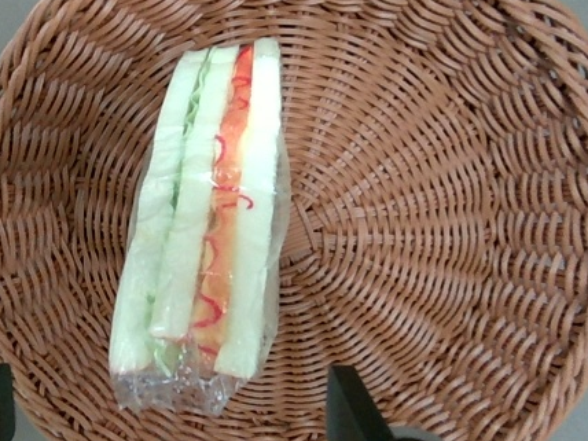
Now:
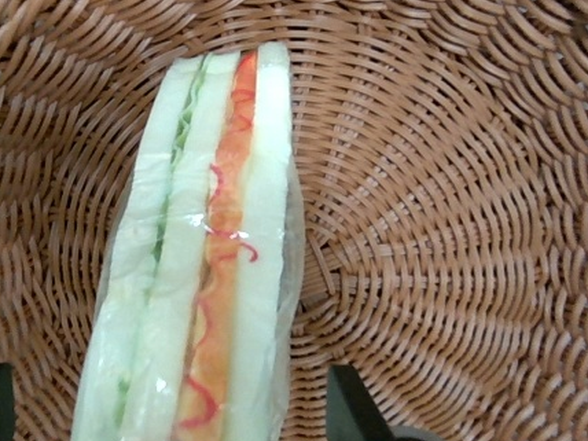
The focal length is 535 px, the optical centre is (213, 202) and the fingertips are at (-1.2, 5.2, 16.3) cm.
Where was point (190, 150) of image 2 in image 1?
[199, 124]
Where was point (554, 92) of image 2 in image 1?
[496, 81]
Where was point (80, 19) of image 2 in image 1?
[108, 18]
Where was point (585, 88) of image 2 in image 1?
[519, 77]
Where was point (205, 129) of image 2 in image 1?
[211, 108]
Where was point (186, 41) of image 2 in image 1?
[193, 37]
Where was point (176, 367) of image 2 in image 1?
[191, 281]
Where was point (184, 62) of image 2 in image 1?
[193, 54]
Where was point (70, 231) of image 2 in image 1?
[93, 197]
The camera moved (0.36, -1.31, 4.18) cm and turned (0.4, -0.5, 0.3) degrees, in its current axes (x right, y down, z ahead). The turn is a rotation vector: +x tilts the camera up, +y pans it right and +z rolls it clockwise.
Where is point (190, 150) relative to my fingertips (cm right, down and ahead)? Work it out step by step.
In image 1: (199, 124)
Lens distortion: small
Without the rotation = (199, 124) rotated by (-0.4, 0.5, -0.3) degrees = (203, 128)
Shift in y = 128 − 150 = -22 px
Pixels from centre = 128 − 202 = -74 px
Depth = (focal length × move down − pixels from centre × move ahead) ÷ shift = (535 × (-1.31) − (-74) × 4.18) ÷ (-22) = (-700.85 − (-309.32)) ÷ (-22) = -391.53 ÷ (-22) = 17.8 cm
Right of the camera = (x − centre x) × depth ÷ focal length = (190 − 213) × 17.8 ÷ 535 = -0.8 cm
Down from the camera = (y − centre y) × depth ÷ focal length = (150 − 202) × 17.8 ÷ 535 = -1.7 cm
Offset = (right, down, depth) − fingertips = (-0.8, -1.7, 17.8) − (-1.2, 5.2, 16.3) = (0.4, -6.9, 1.5) cm
If I closed now, would that point be between the fingertips? no
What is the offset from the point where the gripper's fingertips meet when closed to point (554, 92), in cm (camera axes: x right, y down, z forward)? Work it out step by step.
In image 1: (496, 81)
Lens distortion: small
Without the rotation = (496, 81) rotated by (-0.4, 0.5, -0.3) degrees = (501, 83)
Shift in x = 501 − 554 = -53 px
Pixels from centre = 501 − 213 = 288 px
Depth = (focal length × move right − pixels from centre × move ahead) ÷ shift = (535 × 0.36 − 288 × 4.18) ÷ (-53) = (192.6 − 1203.84) ÷ (-53) = -1011.24 ÷ (-53) = 19.1 cm
Right of the camera = (x − centre x) × depth ÷ focal length = (554 − 213) × 19.1 ÷ 535 = 12.2 cm
Down from the camera = (y − centre y) × depth ÷ focal length = (92 − 202) × 19.1 ÷ 535 = -3.9 cm
Offset = (right, down, depth) − fingertips = (12.2, -3.9, 19.1) − (-1.2, 5.2, 16.3) = (13.4, -9.1, 2.8) cm
If I closed now, would that point be between the fingertips? no
